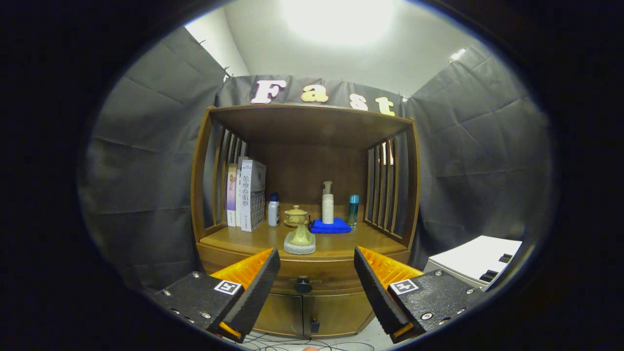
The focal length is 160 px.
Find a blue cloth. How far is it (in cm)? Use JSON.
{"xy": [321, 228], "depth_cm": 49.5}
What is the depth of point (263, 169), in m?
0.569
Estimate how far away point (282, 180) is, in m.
0.649
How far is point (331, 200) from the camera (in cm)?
58.0
